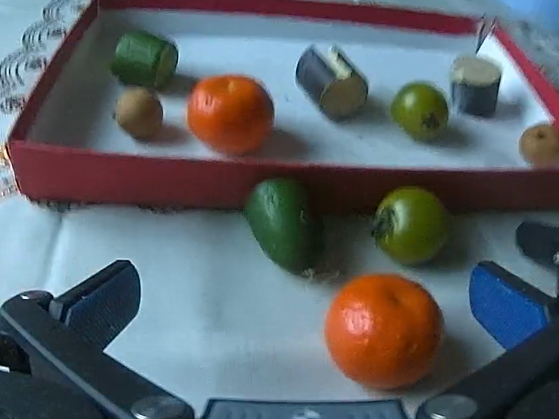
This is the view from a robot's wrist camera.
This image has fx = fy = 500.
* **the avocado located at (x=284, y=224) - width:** 2.6 cm
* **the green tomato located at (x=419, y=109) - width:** 3.5 cm
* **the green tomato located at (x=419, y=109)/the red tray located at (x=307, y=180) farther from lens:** The green tomato
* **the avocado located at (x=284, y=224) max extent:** 4.3 cm
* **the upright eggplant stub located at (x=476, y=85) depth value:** 30.7 cm
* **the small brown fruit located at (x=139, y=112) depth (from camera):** 24.8 cm
